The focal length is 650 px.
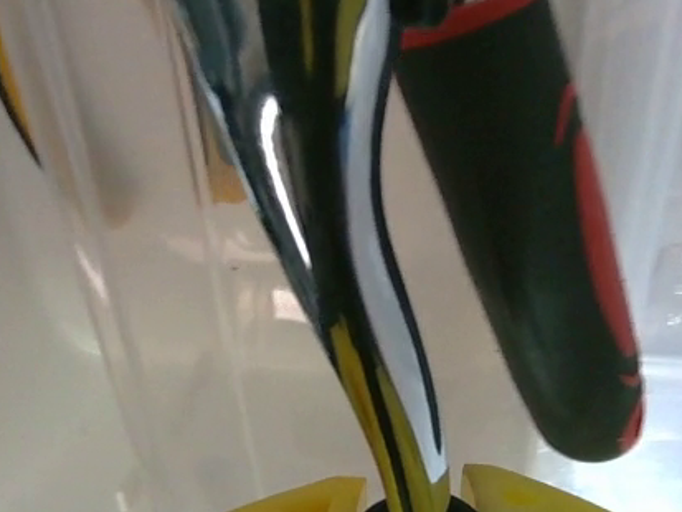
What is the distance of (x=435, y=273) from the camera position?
0.175m

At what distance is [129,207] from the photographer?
7.17 inches

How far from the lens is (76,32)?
0.160m

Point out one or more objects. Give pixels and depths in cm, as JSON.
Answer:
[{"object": "red-and-black-handled pliers", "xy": [537, 205], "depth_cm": 6.8}]

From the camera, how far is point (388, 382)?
2.49 inches

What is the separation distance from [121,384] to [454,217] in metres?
0.166

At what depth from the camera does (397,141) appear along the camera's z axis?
15.8 cm

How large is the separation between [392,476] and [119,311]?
15.2 centimetres

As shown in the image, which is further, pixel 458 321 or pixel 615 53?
pixel 458 321

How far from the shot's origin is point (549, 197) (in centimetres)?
6.8

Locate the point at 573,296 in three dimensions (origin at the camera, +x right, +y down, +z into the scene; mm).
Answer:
(27, 5, 73)

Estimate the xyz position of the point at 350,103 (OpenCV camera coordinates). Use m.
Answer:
(0.001, -0.012, 0.053)

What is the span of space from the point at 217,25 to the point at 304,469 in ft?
0.644

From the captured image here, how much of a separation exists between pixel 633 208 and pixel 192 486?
179 millimetres

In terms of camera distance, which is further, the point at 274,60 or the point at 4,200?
the point at 4,200

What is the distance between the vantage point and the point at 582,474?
0.673 feet

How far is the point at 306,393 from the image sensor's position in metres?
0.206

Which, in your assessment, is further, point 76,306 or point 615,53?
point 76,306
